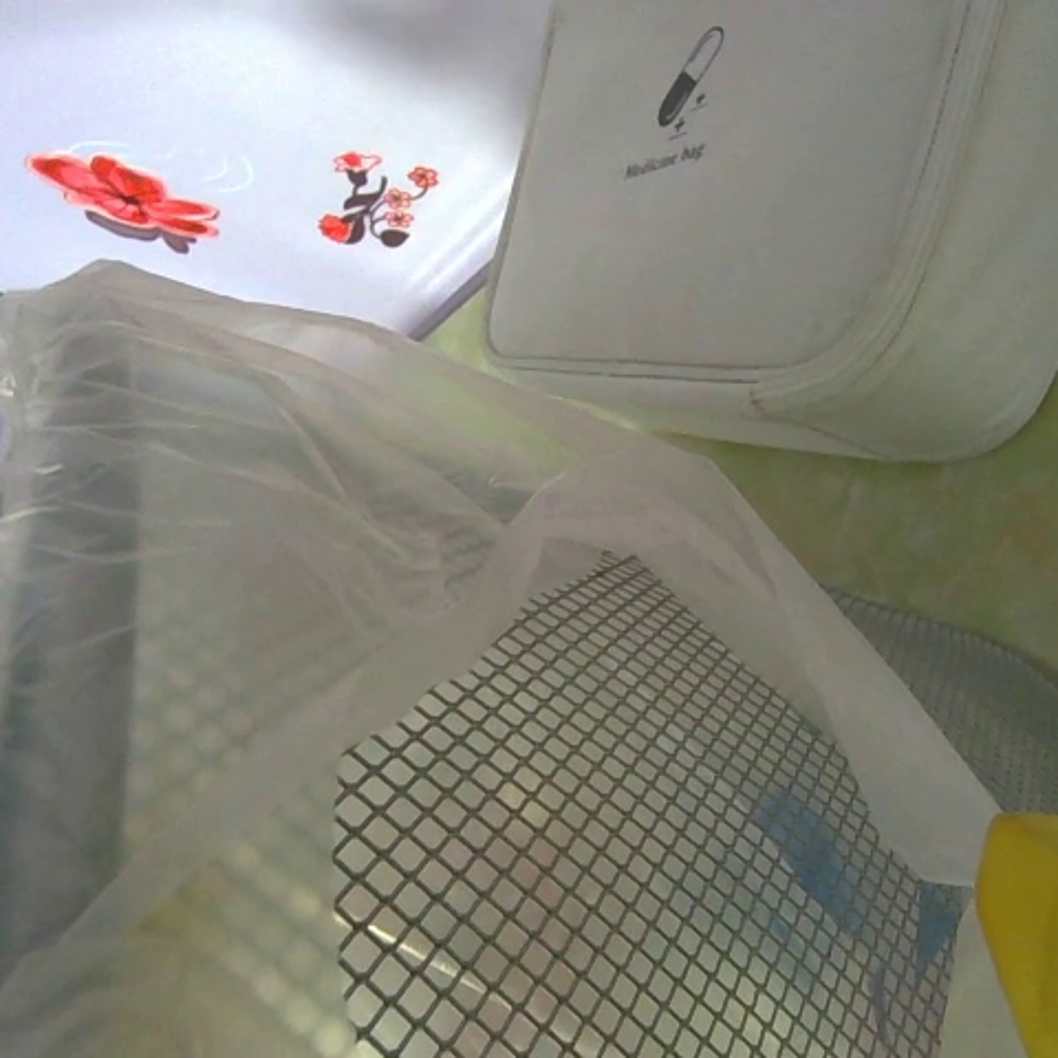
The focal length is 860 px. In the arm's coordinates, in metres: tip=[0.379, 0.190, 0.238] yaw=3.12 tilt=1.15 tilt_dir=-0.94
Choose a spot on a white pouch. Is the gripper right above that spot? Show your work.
White pouch: pixel (801, 225)
Where the gripper would land: right of the picture
Offset right in the picture ≈ -0.054 m
Offset up in the picture ≈ 0.188 m
Picture right, in the arm's axes = (cos(yaw), sin(yaw)) = (cos(3.12), sin(3.12)) = (-1.000, 0.022)
Picture up, in the arm's axes = (-sin(yaw), cos(yaw)) = (-0.022, -1.000)
Move = offset right × picture right + offset up × picture up = -0.054 × (-1.000, 0.022) + 0.188 × (-0.022, -1.000) = (0.050, -0.189) m
Goal = tip + move = (0.379, 0.190) + (0.050, -0.189) = (0.429, 0.001) m
Distance to move = √(0.050² + (-0.189)²) = 0.196 m
Lined up (within 0.02 m)? 0.196 ≥ 0.02, so no
